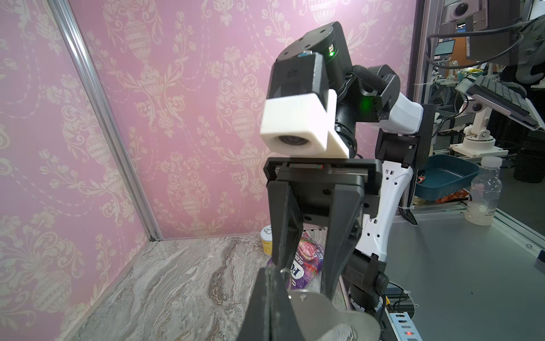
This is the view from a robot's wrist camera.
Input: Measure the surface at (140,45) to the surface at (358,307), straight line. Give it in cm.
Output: 90.1
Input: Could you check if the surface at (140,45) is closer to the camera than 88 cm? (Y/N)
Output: Y.
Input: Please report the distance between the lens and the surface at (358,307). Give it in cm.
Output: 43.9
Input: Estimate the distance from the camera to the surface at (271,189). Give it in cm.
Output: 16.6
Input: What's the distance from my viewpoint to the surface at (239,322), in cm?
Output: 46.4
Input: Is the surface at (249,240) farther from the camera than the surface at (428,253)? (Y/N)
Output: Y.
